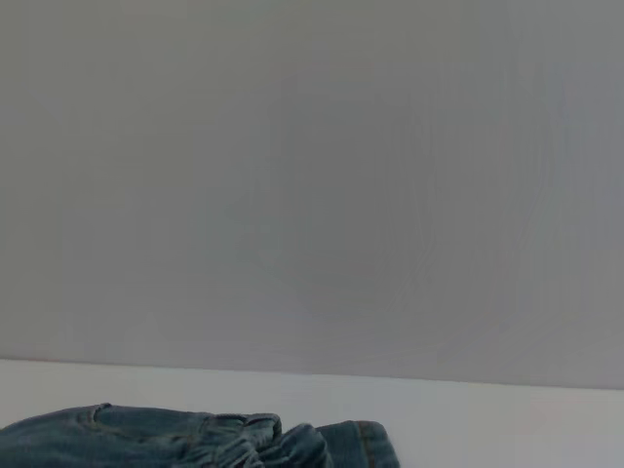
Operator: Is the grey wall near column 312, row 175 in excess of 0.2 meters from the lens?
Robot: Yes.
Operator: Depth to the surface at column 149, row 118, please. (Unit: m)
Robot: 0.50 meters.
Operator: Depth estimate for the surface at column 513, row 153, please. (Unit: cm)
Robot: 40 centimeters.
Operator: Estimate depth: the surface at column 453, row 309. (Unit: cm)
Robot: 45 centimeters.
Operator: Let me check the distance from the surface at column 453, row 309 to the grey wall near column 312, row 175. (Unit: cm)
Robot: 15 centimeters.
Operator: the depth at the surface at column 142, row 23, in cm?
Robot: 48 centimeters.
